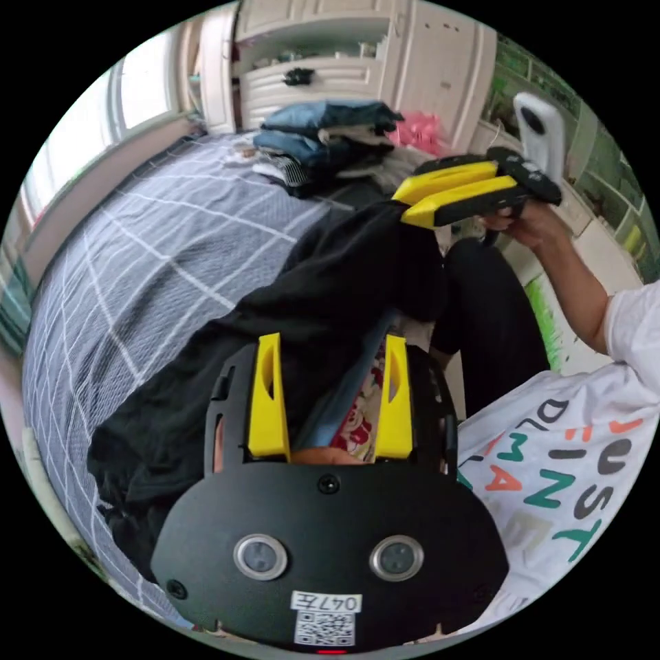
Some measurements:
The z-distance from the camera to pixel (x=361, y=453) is 8.3 inches.
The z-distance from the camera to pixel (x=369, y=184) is 19.8 inches.
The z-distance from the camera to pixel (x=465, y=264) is 12.3 inches.
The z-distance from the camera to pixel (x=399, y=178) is 17.6 inches.
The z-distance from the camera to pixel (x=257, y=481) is 1.8 inches.
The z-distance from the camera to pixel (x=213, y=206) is 16.5 inches.
